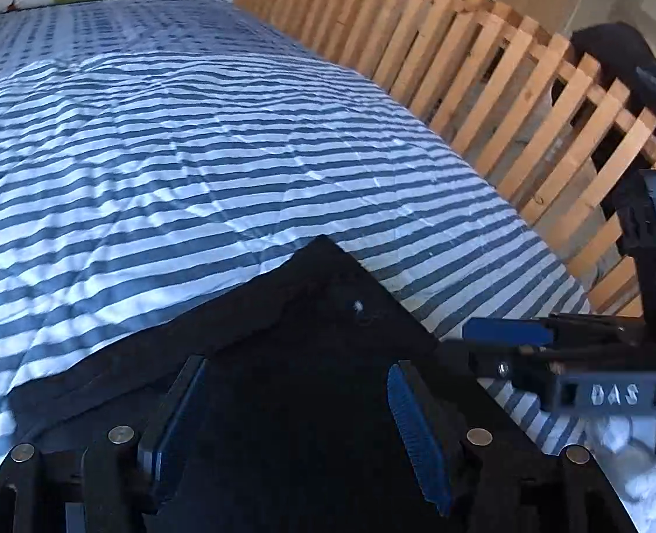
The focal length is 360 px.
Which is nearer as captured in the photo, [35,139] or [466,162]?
[35,139]

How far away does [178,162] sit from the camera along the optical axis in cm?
25.4

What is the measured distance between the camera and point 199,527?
0.111 meters

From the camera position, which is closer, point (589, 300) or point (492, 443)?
point (492, 443)

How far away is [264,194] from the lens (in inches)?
10.52

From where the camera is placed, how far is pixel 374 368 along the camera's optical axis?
0.192 meters

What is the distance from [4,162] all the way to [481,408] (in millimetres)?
381

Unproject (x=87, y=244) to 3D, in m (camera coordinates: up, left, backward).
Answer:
(0.013, 0.143, -0.179)

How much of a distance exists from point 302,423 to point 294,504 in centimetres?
4.0

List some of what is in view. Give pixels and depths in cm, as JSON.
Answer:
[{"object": "dark pants", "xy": [298, 337], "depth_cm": 18.8}, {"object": "wooden slatted rail", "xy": [473, 45], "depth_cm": 44.5}, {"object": "blue-and-white striped bedcover", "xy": [123, 162], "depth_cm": 23.2}]

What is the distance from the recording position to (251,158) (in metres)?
0.292

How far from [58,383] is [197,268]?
0.105 metres

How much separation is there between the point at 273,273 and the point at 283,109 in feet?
0.806

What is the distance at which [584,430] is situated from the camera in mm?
235

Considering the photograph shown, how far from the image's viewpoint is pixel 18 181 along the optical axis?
18.2 centimetres

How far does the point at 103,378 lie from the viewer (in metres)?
0.133

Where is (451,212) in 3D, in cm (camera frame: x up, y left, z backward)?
(5.7, -13.1, -36.2)

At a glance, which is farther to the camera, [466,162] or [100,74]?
[466,162]
